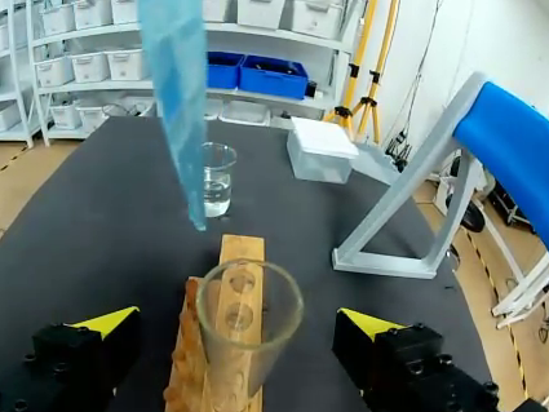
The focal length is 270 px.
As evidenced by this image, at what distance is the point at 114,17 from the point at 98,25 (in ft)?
0.484

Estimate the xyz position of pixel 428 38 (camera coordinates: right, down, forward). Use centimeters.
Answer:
(139.1, -145.2, 176.4)

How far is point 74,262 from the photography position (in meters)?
0.254

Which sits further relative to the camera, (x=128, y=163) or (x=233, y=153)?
(x=128, y=163)

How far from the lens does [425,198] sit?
6.950 ft

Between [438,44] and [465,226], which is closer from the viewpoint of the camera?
[465,226]

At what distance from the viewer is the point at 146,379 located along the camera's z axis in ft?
0.608

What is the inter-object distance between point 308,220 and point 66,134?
2.269 m

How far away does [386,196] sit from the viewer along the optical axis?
0.910 feet

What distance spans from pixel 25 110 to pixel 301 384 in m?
2.966

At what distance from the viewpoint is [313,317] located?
0.896 ft

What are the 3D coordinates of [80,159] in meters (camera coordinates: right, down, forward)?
(-0.360, -0.093, 0.413)

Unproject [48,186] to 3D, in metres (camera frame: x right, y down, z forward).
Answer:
(-0.376, -0.037, 0.341)

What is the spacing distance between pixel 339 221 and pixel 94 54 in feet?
6.293

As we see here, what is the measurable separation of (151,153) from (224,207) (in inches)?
8.37

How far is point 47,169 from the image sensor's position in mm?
1494

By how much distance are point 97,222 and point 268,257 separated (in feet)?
0.765

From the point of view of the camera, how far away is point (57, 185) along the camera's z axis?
0.347 metres

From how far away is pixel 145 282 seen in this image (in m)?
0.264

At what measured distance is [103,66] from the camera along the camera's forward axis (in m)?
1.457

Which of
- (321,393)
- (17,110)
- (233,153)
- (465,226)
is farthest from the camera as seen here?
(17,110)

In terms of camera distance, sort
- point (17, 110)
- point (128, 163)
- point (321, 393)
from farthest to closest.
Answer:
1. point (17, 110)
2. point (128, 163)
3. point (321, 393)

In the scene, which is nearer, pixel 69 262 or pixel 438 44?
pixel 69 262
